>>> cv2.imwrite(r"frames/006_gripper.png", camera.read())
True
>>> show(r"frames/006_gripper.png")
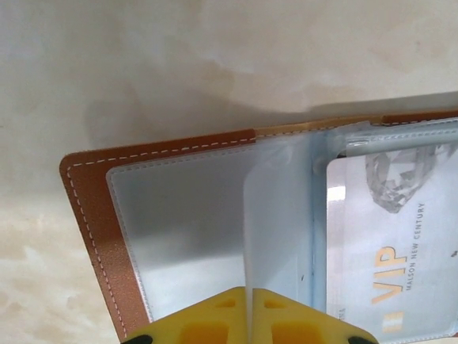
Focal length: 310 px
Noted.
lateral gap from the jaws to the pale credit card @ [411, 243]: 6cm to the right
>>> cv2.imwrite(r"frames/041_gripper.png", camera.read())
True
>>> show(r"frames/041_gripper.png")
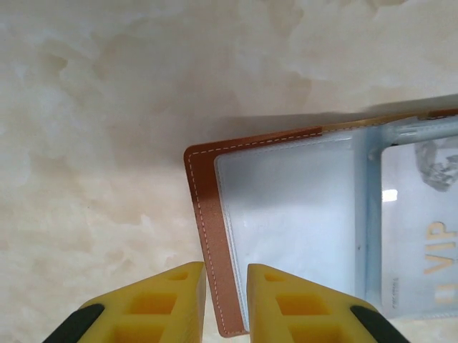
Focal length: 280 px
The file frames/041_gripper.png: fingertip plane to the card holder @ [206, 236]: 4cm
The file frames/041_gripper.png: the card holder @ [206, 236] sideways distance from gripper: 1cm to the left
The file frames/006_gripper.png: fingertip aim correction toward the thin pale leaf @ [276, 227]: 1cm to the right and 1cm up
